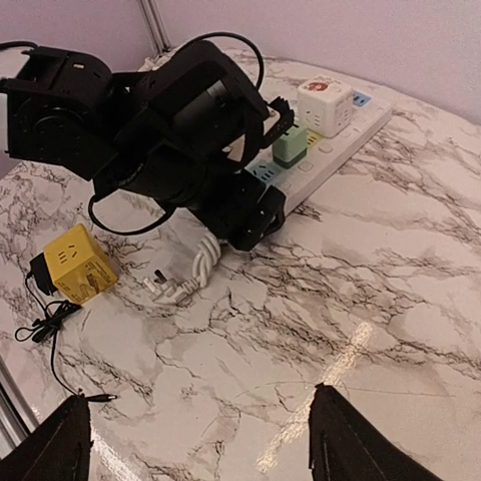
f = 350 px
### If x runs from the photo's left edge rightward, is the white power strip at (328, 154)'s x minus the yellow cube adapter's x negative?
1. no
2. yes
1

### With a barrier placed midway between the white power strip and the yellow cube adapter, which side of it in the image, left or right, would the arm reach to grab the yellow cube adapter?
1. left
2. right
1

